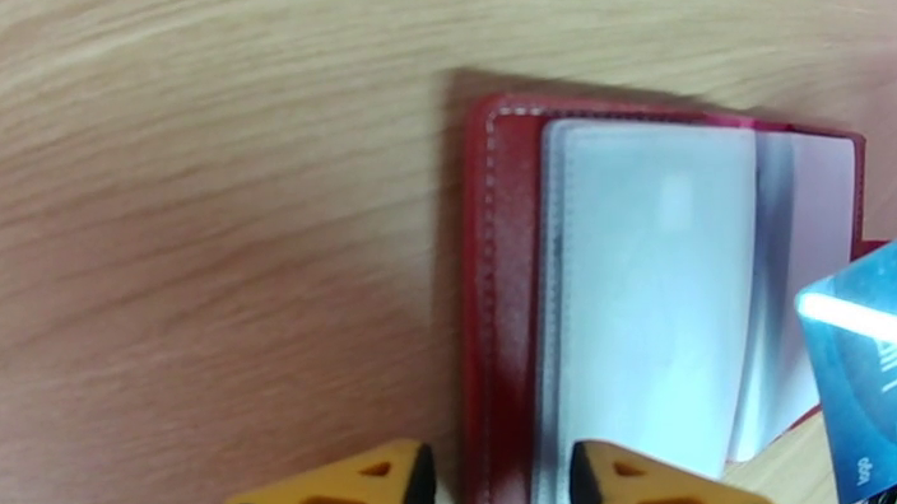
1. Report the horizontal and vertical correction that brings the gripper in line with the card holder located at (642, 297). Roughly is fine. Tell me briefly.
26 millimetres right and 23 millimetres up.
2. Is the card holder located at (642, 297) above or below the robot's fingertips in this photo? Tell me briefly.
The card holder located at (642, 297) appears above the robot's fingertips in the photo.
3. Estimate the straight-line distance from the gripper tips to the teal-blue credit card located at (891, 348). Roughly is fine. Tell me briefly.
99 millimetres, roughly.
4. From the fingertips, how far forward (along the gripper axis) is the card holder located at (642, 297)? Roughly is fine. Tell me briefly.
Estimated 20 millimetres.
